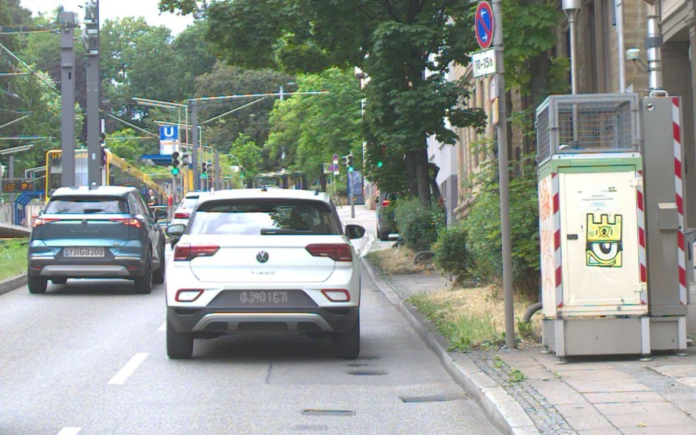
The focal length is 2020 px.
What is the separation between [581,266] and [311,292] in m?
2.76

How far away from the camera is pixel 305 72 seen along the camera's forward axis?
4458 centimetres

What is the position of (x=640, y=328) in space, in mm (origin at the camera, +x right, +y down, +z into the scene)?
(2273, 861, 15773)

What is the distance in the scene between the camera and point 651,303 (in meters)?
15.7

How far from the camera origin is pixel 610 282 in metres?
15.7

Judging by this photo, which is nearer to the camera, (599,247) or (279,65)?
(599,247)

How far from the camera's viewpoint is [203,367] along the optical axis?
17925 mm

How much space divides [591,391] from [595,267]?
1.51 m

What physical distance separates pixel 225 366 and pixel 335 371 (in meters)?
1.25

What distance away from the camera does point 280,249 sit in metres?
17.5

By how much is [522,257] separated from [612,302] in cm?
422

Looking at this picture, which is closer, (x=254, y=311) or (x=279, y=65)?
(x=254, y=311)

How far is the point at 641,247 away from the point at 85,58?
40.9 meters

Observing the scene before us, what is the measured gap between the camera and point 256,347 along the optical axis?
691 inches

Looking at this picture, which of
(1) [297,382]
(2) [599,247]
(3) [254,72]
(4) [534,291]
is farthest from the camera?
(3) [254,72]

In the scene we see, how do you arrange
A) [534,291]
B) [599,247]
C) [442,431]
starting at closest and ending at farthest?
[442,431] → [599,247] → [534,291]

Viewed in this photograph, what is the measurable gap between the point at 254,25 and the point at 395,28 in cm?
424

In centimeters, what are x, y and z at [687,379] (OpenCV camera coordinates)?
(251, 119, 1507)

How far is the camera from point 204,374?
17912mm

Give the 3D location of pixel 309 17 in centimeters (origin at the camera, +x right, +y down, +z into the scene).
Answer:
(-66, -337, 3432)

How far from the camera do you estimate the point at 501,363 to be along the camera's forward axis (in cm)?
1692

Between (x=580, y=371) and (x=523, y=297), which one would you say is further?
(x=523, y=297)

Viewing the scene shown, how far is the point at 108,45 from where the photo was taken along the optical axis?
5242 cm
